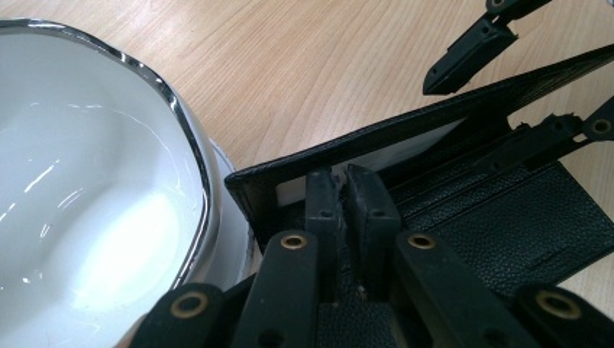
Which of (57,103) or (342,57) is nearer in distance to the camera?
(57,103)

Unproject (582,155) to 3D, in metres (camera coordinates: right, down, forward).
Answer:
(0.185, -0.012, 0.209)

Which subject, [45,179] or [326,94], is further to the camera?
[326,94]

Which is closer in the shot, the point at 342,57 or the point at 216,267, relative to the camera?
the point at 216,267

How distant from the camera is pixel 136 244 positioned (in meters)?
0.17

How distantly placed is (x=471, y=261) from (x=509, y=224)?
0.109 ft

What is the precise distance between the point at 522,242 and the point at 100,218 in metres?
0.23

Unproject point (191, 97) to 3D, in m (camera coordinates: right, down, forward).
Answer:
(-0.082, -0.054, 0.224)

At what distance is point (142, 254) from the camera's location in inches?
6.40

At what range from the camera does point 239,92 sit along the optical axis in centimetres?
22.7

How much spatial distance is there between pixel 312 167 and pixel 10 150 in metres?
0.14

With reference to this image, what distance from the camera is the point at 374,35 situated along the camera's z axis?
0.25m

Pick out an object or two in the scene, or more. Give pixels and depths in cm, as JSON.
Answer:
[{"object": "white bowl", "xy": [89, 190], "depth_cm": 17.0}]

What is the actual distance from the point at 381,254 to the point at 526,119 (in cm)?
20.5

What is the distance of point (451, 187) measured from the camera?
0.19 metres

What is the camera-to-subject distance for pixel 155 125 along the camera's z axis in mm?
152

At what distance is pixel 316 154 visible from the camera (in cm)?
9.3

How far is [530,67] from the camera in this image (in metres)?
0.24
